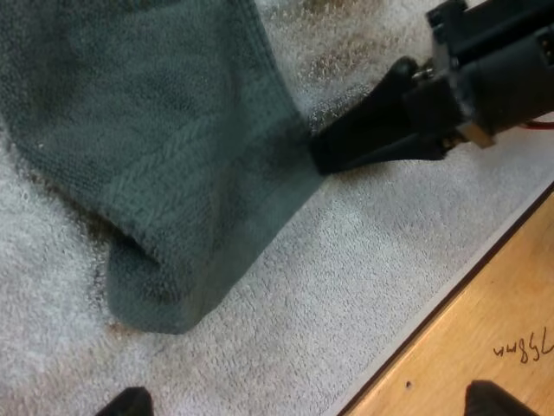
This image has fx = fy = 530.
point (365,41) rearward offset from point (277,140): 2.5 in.
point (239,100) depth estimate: 11.0 in.
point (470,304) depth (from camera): 14.0 in.
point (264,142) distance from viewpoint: 11.3 in.
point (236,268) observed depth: 10.6 in.
